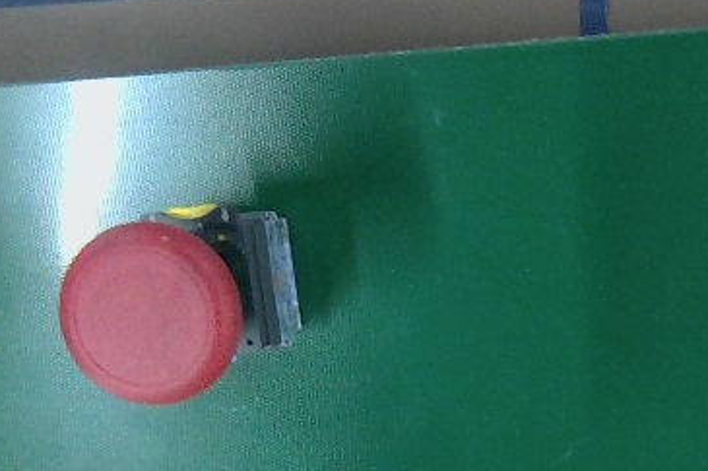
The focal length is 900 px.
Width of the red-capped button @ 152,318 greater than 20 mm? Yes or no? yes
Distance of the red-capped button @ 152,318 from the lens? about 7.6 in
